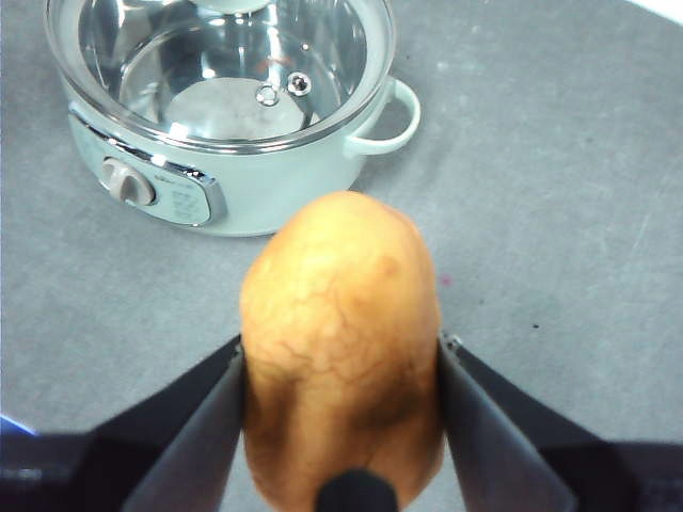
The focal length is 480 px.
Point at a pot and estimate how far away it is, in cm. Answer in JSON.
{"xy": [215, 120], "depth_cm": 45.1}
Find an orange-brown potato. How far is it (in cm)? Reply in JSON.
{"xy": [339, 304], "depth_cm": 10.2}
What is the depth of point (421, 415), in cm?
11.1
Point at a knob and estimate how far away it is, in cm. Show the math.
Position in the image: (126, 186)
Opposite edges: (103, 172), (153, 197)
Apparent size = √((153 - 103)² + (197 - 172)²) = 56 px
True size ≈ 3.8 cm
Depth = focal length × true size / apparent size = 480 × 3.8 / 56 = 32.6 cm
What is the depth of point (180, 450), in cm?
8.4
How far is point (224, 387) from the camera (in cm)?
10.2
